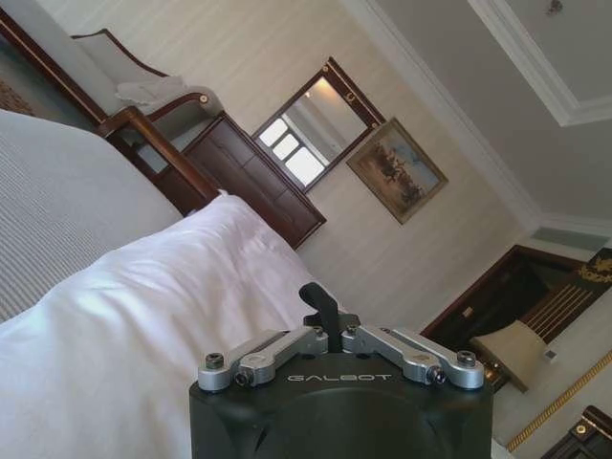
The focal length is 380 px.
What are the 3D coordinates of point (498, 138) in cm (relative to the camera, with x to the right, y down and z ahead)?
(168.3, -86.2, 332.0)

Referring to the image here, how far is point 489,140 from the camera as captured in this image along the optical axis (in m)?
3.47

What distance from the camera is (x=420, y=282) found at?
3.69 metres

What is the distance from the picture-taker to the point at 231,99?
10.705ft

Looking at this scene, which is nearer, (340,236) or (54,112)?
(54,112)

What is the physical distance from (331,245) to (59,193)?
291.2 cm

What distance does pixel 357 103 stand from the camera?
3.32m

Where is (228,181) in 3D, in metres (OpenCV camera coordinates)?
(-0.620, -0.417, 2.902)

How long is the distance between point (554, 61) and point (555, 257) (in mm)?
1611

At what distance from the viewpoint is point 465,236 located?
3.67 metres

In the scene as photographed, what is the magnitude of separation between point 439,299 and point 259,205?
204.7 cm

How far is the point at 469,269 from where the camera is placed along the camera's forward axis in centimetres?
372.3

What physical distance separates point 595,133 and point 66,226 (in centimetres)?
296.8

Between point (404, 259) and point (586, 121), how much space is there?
5.853 feet

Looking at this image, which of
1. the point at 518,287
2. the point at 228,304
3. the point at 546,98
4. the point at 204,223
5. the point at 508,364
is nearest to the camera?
the point at 228,304

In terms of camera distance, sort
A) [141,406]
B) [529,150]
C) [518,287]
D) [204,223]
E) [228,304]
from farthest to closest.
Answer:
[518,287], [529,150], [204,223], [228,304], [141,406]

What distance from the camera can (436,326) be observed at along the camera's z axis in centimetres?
364.3

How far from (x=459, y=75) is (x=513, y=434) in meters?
2.65

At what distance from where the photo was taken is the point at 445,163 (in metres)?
3.55

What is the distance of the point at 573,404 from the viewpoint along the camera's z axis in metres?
2.15

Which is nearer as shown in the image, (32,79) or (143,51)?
(32,79)

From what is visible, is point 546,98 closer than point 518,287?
Yes

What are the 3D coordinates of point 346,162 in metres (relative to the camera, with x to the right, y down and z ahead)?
(0.347, -0.669, 3.441)
